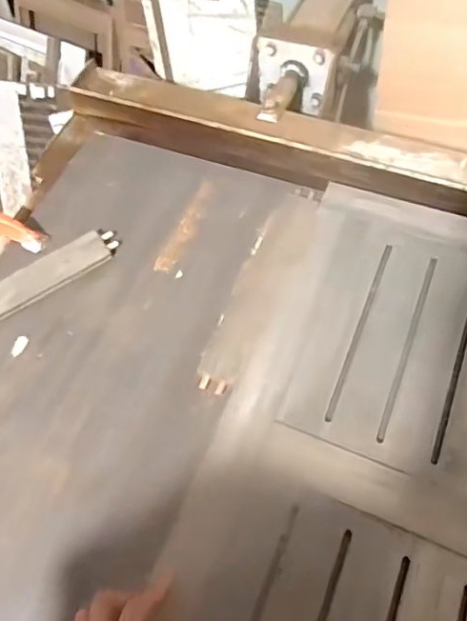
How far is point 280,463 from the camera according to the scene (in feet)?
2.012

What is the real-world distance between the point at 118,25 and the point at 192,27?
0.248m

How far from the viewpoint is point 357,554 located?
58.7 centimetres

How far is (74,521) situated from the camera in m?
0.616

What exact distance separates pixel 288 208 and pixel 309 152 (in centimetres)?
9.7

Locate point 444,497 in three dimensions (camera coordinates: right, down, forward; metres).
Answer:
(0.225, 0.198, 0.598)

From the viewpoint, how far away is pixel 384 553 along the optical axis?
1.923 ft

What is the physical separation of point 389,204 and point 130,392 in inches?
17.02

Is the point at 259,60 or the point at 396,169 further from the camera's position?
the point at 259,60

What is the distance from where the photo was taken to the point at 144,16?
1.205 m

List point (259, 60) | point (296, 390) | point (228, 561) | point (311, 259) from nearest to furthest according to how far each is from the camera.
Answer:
point (228, 561) → point (296, 390) → point (311, 259) → point (259, 60)

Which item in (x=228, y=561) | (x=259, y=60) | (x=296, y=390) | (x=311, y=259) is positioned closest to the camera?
(x=228, y=561)

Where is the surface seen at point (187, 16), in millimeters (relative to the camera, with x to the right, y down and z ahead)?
(-101, -642, 1151)

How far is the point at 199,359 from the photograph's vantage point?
0.671m

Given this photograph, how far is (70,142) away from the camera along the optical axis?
895 millimetres

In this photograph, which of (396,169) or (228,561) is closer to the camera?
(228,561)

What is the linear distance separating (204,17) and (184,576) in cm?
106.7

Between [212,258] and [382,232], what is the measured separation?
23.3 cm

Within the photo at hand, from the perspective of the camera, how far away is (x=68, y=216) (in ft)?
2.649

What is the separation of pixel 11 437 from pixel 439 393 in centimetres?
50.5

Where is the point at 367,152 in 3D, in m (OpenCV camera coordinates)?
(0.202, -0.239, 0.815)

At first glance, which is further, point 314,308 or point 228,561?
point 314,308

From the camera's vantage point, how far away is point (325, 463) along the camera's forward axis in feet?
2.029
